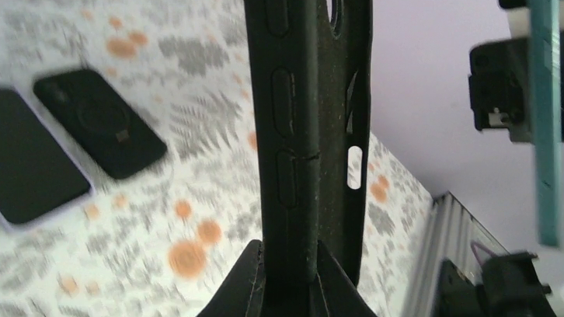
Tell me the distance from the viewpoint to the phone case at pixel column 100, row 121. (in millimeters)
Roughly 373 mm.
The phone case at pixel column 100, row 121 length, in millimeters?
146 mm end to end.
